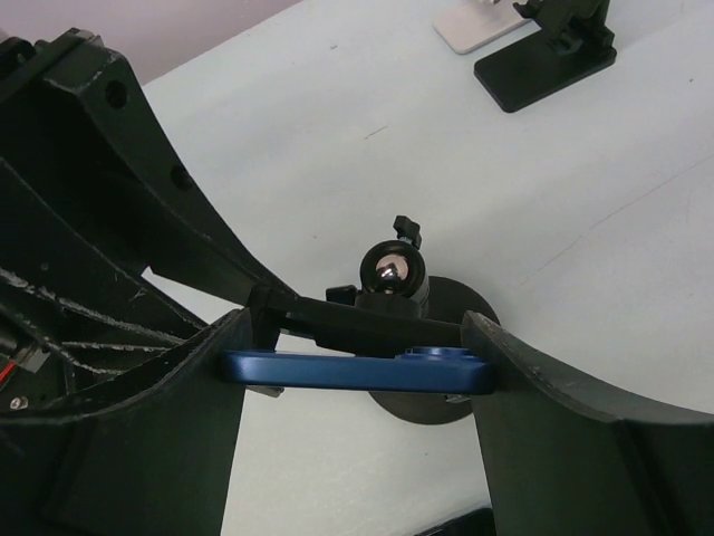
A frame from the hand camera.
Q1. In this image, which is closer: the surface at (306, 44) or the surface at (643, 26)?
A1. Looking at the surface at (306, 44) and the surface at (643, 26), the camera sits closer to the surface at (643, 26).

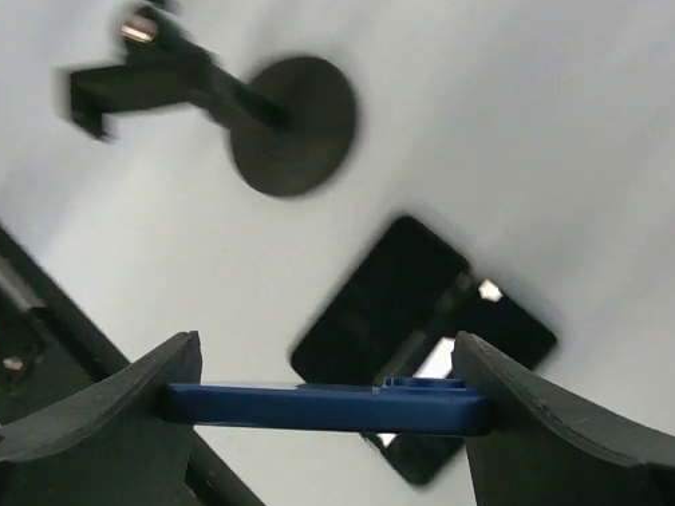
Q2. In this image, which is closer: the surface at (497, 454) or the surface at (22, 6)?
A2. Looking at the surface at (497, 454) and the surface at (22, 6), the camera sits closer to the surface at (497, 454).

